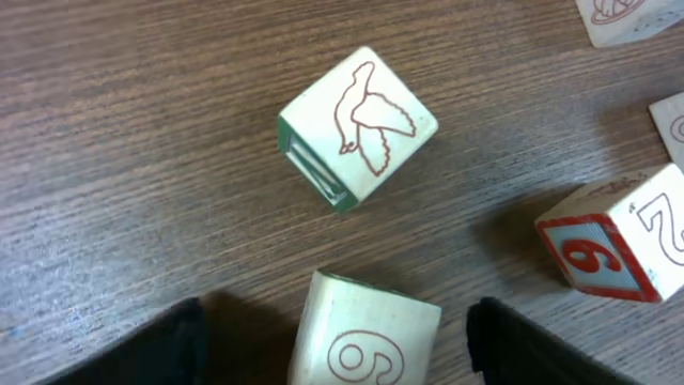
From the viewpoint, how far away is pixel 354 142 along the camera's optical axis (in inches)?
3.31

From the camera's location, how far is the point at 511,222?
12.2 cm

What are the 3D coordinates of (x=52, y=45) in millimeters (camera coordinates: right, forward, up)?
(-89, 105, 46)

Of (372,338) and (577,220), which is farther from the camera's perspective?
(577,220)

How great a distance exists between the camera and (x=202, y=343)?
92mm

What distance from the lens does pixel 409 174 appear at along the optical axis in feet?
0.39

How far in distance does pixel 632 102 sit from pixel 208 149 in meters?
0.17

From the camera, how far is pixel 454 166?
0.12m

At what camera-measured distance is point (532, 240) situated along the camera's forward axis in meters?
0.12

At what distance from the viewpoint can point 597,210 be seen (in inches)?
3.85

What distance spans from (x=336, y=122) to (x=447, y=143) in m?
0.06

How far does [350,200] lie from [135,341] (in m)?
0.06

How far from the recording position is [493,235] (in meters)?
0.12

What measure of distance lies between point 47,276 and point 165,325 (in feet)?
0.16

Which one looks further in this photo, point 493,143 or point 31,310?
point 493,143

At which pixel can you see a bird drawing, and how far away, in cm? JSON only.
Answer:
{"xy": [358, 126], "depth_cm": 8.5}

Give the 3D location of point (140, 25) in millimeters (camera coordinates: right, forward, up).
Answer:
(-66, 111, 54)
